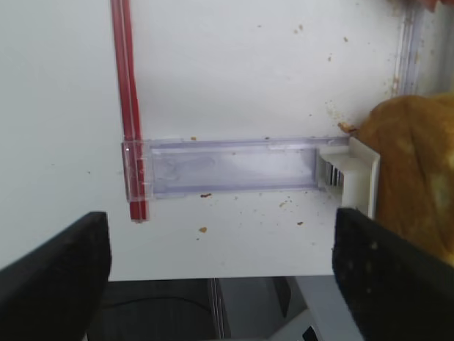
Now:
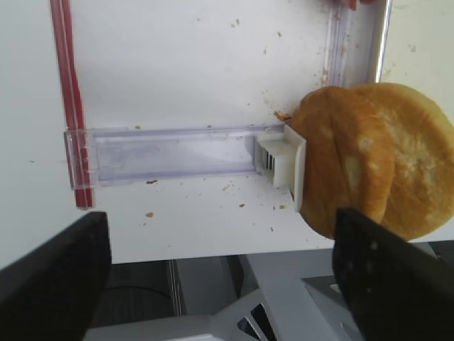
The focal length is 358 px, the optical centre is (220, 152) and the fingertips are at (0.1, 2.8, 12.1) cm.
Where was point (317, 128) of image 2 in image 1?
[394, 141]
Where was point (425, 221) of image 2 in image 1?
out of view
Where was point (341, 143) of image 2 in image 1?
[425, 159]
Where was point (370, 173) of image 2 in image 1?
out of view
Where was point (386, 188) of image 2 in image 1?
out of view
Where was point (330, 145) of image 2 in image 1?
[410, 161]
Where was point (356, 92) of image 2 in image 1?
[438, 101]
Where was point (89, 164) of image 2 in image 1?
[144, 175]
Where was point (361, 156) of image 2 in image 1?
[451, 174]
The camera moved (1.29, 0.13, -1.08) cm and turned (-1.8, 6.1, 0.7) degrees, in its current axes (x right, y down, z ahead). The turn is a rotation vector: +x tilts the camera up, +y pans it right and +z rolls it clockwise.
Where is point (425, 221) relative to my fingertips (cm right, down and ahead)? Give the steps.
In image 1: out of view, so can't triangulate
Depth by eye ~ 18.5 cm
Right of the camera = (x - centre x) * depth / focal length = (425 - 220) * 18.5 / 358 = 10.6 cm
Down from the camera = (y - centre y) * depth / focal length = (221 - 152) * 18.5 / 358 = 3.6 cm
From the fingertips = (right, down, depth) - fingertips = (10.6, 3.6, 18.5) - (0.1, 2.8, 12.1) = (10.5, 0.8, 6.4) cm
Would closing now pinch that exact spot? no
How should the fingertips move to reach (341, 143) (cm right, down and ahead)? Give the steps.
In image 1: (425, 159)
Lens distortion: small
Corrected for the turn = (425, 159) rotated by (1.8, -6.1, -0.7) degrees = (377, 146)
Disparity in x = 377 - 341 = 36 px
Pixels from centre = 377 - 220 = 157 px
Depth = (focal length * move right - pixels from centre * move ahead) / disparity = (358 * 1.29 - 157 * (-1.08)) / 36 = (461.82 - (-169.56)) / 36 = 631.38 / 36 = 17.5 cm
Right of the camera = (x - centre x) * depth / focal length = (341 - 220) * 17.5 / 358 = 5.9 cm
Down from the camera = (y - centre y) * depth / focal length = (143 - 152) * 17.5 / 358 = -0.4 cm
From the fingertips = (right, down, depth) - fingertips = (5.9, -0.4, 17.5) - (0.1, 2.8, 12.1) = (5.8, -3.2, 5.4) cm
Would closing now pinch that exact spot? no
